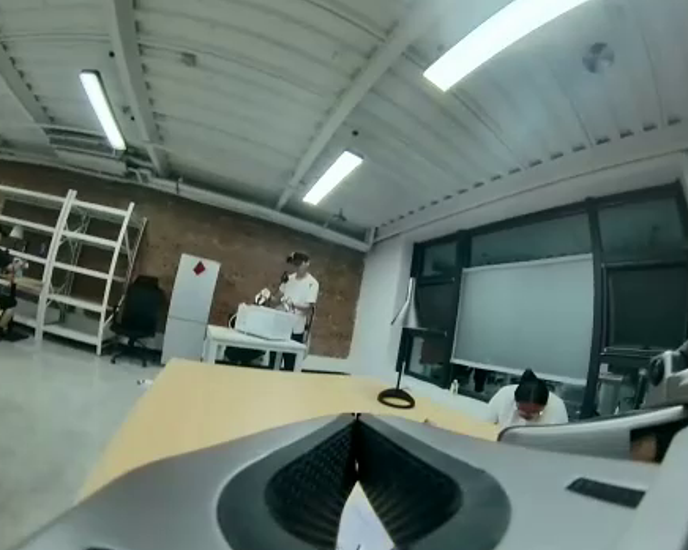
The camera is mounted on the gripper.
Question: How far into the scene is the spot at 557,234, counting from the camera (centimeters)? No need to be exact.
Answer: I'd estimate 201 centimeters.

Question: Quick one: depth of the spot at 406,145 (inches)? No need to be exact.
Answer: The camera is 88 inches from the spot at 406,145.

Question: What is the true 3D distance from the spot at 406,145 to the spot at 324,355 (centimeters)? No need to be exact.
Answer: Estimated: 344 centimeters.

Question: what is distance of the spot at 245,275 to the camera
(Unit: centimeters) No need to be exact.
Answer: I'd estimate 364 centimeters.

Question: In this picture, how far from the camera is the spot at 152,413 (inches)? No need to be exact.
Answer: 15 inches from the camera.

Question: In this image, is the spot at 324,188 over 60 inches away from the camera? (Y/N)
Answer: Y

